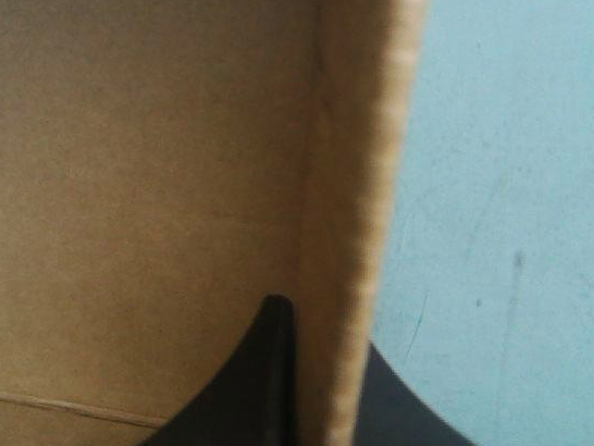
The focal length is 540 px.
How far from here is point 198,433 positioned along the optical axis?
0.071 metres

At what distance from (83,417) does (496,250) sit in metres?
0.249

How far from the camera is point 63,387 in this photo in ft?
0.633

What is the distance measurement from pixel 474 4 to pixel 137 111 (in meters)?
0.282

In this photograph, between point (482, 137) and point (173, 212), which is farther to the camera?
point (482, 137)

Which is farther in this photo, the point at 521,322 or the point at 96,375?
the point at 521,322

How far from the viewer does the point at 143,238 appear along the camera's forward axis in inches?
6.83

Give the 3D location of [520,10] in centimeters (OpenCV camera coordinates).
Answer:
(15.0, -14.3, 35.7)

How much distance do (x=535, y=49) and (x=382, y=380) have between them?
1.100 ft

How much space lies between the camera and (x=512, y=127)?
13.62 inches

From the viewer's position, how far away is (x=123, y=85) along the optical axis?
0.518 feet

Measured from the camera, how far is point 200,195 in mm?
168

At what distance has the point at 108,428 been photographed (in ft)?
0.643

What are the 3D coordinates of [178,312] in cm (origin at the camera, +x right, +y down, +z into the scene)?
(-3.9, 3.0, 18.1)

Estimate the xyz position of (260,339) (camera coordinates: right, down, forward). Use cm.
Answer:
(-0.7, 2.1, 9.9)

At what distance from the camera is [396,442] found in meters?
0.069

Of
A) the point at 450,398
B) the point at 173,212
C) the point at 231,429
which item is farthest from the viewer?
the point at 450,398

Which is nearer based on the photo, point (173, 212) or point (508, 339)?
point (173, 212)

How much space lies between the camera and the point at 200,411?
0.077 metres

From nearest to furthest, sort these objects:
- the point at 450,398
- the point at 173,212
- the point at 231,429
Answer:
the point at 231,429 → the point at 173,212 → the point at 450,398

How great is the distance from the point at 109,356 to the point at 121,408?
0.021 meters

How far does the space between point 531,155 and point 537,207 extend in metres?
0.034

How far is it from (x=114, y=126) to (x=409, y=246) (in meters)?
0.217
